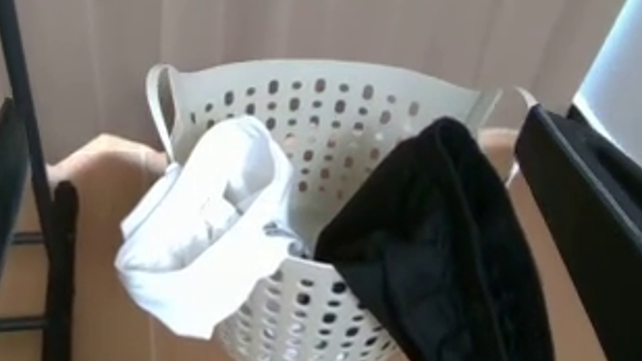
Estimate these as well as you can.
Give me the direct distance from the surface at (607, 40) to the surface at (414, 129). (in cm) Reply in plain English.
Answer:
A string stretched from the surface at (607, 40) to the surface at (414, 129) would measure 49.5 centimeters.
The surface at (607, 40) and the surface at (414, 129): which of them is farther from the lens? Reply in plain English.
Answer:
Measured from the camera, the farther of the surface at (607, 40) and the surface at (414, 129) is the surface at (607, 40).
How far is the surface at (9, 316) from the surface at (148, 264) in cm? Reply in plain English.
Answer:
A string stretched from the surface at (9, 316) to the surface at (148, 264) would measure 43.5 centimeters.
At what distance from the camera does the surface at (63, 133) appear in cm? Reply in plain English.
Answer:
From the lens, the surface at (63, 133) is about 116.1 centimeters away.
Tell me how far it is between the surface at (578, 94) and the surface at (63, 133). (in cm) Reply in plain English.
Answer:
Straight-line distance, the surface at (578, 94) to the surface at (63, 133): 98.2 centimeters.
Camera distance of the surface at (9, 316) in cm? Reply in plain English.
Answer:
In camera coordinates, the surface at (9, 316) has a depth of 94.8 centimeters.
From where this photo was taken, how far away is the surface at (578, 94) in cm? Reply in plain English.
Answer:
The image puts the surface at (578, 94) at a depth of 138.2 centimeters.
